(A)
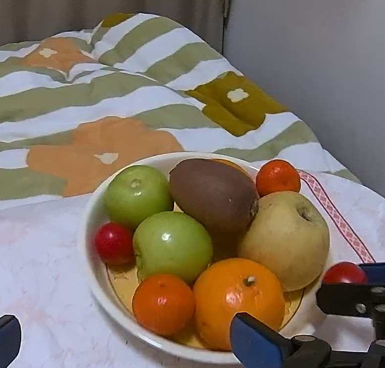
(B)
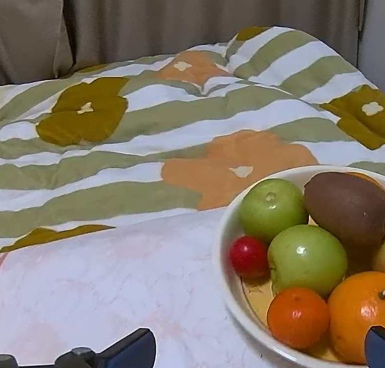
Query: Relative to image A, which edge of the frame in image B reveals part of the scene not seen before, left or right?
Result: Left.
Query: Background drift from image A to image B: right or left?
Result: Right.
